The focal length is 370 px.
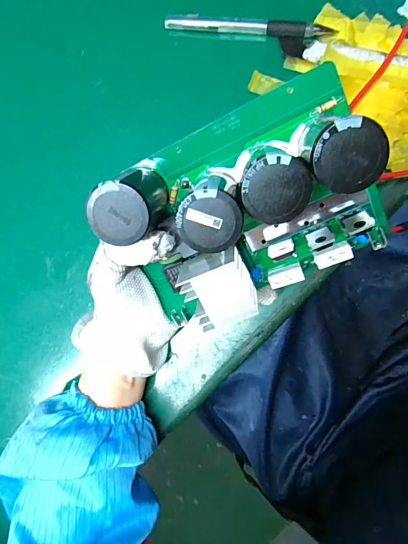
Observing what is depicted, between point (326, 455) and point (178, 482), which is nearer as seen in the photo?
point (326, 455)

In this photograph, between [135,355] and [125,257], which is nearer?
[125,257]

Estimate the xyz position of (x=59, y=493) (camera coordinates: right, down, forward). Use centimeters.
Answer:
(-10.3, 15.8, 26.5)

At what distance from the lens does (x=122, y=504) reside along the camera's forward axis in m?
0.271

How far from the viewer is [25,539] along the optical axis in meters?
0.266

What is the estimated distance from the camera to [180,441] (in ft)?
3.632

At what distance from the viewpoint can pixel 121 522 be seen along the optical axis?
0.962ft

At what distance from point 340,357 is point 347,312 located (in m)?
0.050

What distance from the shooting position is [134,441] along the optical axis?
26.8 centimetres

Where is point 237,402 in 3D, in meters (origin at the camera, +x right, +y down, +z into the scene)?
(0.035, 0.137, 0.392)

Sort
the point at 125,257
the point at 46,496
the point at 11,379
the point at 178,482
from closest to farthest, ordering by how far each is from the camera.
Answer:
the point at 125,257, the point at 46,496, the point at 11,379, the point at 178,482

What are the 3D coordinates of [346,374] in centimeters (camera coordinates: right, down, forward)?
(15.7, 11.4, 41.1)

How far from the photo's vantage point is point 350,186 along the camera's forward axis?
17.3 centimetres

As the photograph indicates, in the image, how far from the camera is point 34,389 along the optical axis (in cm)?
32.8

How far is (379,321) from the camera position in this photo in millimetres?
419

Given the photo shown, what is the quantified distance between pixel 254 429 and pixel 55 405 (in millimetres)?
205

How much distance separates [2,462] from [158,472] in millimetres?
952

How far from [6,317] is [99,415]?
137 mm

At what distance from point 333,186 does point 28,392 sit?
30.4cm

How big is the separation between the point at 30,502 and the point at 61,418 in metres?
0.069

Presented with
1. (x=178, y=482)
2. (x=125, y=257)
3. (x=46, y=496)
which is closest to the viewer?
(x=125, y=257)

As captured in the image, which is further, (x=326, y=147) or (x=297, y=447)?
(x=297, y=447)

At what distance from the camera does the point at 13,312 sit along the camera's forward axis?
334mm
